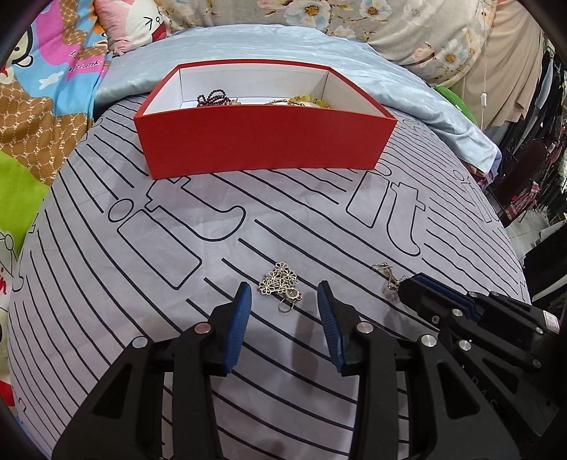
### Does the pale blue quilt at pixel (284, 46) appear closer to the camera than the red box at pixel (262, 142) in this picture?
No.

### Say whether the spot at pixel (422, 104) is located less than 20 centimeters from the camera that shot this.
No.

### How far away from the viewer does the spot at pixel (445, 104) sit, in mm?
About 532 millimeters.

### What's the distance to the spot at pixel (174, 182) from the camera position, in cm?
About 17.0 centimeters.

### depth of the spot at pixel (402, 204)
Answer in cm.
About 19.6 centimeters.

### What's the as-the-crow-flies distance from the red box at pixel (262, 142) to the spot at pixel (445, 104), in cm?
About 81.2 centimeters.

